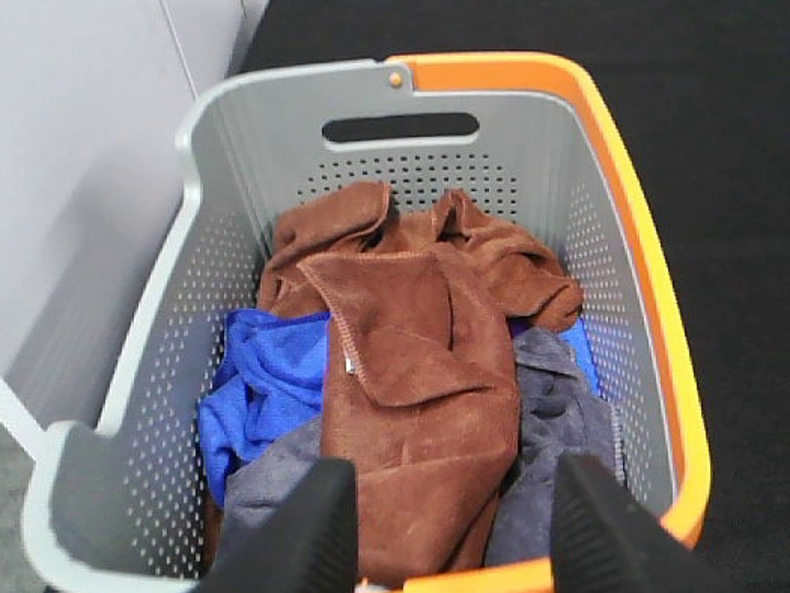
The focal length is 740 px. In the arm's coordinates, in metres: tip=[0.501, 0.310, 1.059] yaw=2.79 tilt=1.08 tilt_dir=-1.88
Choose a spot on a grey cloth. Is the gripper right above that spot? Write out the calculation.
Grey cloth: pixel (559, 423)
Spot straight below the gripper: below the picture
Gap right in the picture ≈ 0.051 m
Gap up in the picture ≈ 0.186 m
Picture right, in the arm's axes = (cos(yaw), sin(yaw)) = (cos(2.79), sin(2.79)) = (-0.939, 0.344)
Picture up, in the arm's axes = (-sin(yaw), cos(yaw)) = (-0.344, -0.939)
Move = gap right × picture right + gap up × picture up = 0.051 × (-0.939, 0.344) + 0.186 × (-0.344, -0.939) = (-0.112, -0.157) m
New position = tip + move = (0.501, 0.310) + (-0.112, -0.157) = (0.389, 0.153) m
Length of the move = √((-0.112)² + (-0.157)²) = 0.193 m
Lined up (within 0.02 m)? 0.193 ≥ 0.02, so no
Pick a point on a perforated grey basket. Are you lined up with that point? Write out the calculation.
Perforated grey basket: pixel (620, 288)
Spot straight below the gripper: below the picture
Gap right in the picture ≈ 0.085 m
Gap up in the picture ≈ 0.228 m
Picture right, in the arm's axes = (cos(yaw), sin(yaw)) = (cos(2.79), sin(2.79)) = (-0.939, 0.344)
Picture up, in the arm's axes = (-sin(yaw), cos(yaw)) = (-0.344, -0.939)
Move = gap right × picture right + gap up × picture up = 0.085 × (-0.939, 0.344) + 0.228 × (-0.344, -0.939) = (-0.158, -0.185) m
New position = tip + move = (0.501, 0.310) + (-0.158, -0.185) = (0.343, 0.125) m
Length of the move = √((-0.158)² + (-0.185)²) = 0.243 m
Lined up (within 0.02 m)? 0.243 ≥ 0.02, so no
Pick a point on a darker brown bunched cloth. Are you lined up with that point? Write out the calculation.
Darker brown bunched cloth: pixel (468, 249)
Spot straight below the gripper: below the picture
Gap right in the picture ≈ -0.001 m
Gap up in the picture ≈ 0.342 m
Picture right, in the arm's axes = (cos(yaw), sin(yaw)) = (cos(2.79), sin(2.79)) = (-0.939, 0.344)
Picture up, in the arm's axes = (-sin(yaw), cos(yaw)) = (-0.344, -0.939)
Move = gap right × picture right + gap up × picture up = -0.001 × (-0.939, 0.344) + 0.342 × (-0.344, -0.939) = (-0.117, -0.321) m
New position = tip + move = (0.501, 0.310) + (-0.117, -0.321) = (0.384, -0.011) m
Length of the move = √((-0.117)² + (-0.321)²) = 0.342 m
Lined up (within 0.02 m)? 0.342 ≥ 0.02, so no
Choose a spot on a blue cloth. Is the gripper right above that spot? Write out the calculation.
Blue cloth: pixel (256, 378)
Spot straight below the gripper: below the picture
Gap right in the picture ≈ -0.134 m
Gap up in the picture ≈ 0.219 m
Picture right, in the arm's axes = (cos(yaw), sin(yaw)) = (cos(2.79), sin(2.79)) = (-0.939, 0.344)
Picture up, in the arm's axes = (-sin(yaw), cos(yaw)) = (-0.344, -0.939)
Move = gap right × picture right + gap up × picture up = -0.134 × (-0.939, 0.344) + 0.219 × (-0.344, -0.939) = (0.050, -0.252) m
New position = tip + move = (0.501, 0.310) + (0.050, -0.252) = (0.551, 0.058) m
Length of the move = √(0.050² + (-0.252)²) = 0.257 m
Lined up (within 0.02 m)? 0.257 ≥ 0.02, so no
